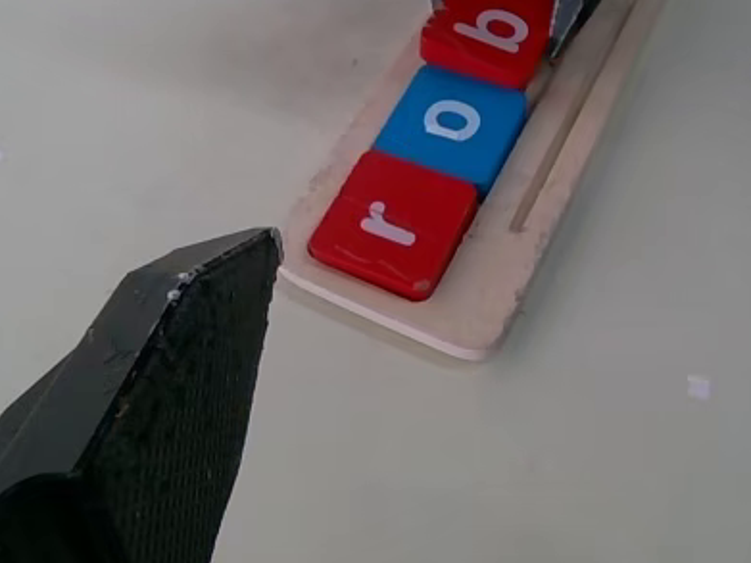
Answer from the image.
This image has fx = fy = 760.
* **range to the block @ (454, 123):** 0.199 m
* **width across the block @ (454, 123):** 0.032 m
